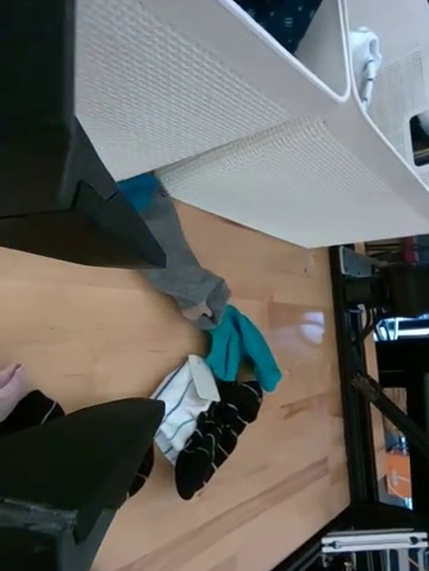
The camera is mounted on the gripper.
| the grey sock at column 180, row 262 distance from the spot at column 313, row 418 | 407 millimetres |
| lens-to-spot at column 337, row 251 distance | 758 millimetres |
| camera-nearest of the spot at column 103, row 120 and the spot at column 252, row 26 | the spot at column 252, row 26 |
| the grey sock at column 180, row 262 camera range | 408 millimetres |
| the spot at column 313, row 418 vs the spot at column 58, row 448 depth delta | 579 millimetres |
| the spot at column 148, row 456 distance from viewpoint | 352 millimetres |
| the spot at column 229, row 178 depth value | 377 millimetres |
